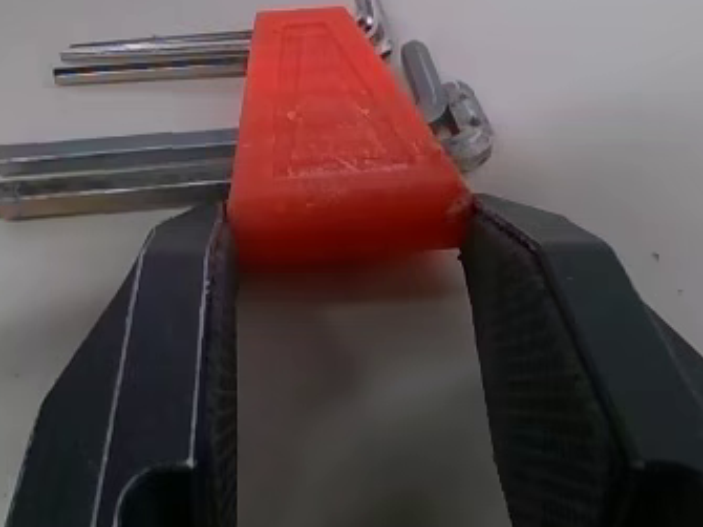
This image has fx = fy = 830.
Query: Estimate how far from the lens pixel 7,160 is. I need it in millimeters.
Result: 104 millimeters.
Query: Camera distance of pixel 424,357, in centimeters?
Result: 9.4 centimeters.
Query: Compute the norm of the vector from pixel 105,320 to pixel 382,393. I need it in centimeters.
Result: 3.1 centimeters.
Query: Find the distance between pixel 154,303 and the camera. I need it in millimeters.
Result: 77 millimeters.
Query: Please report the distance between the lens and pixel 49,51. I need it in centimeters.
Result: 11.6 centimeters.
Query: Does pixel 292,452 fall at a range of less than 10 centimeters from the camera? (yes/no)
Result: Yes.
